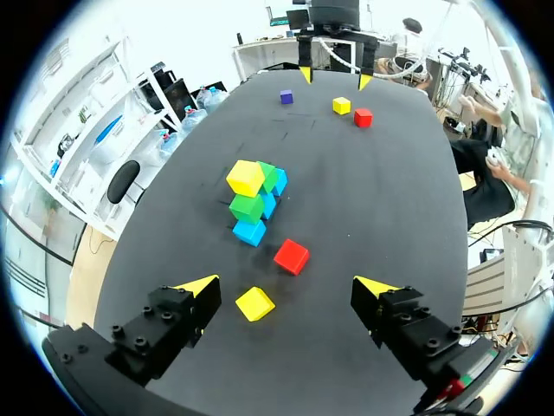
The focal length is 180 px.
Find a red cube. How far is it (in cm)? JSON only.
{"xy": [291, 256], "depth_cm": 20.7}
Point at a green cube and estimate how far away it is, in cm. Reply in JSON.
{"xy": [247, 208], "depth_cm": 21.1}
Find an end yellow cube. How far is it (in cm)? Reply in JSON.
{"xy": [341, 104], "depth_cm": 34.4}
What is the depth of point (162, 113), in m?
1.102
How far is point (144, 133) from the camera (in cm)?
100.8
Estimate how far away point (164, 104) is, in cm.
109.4
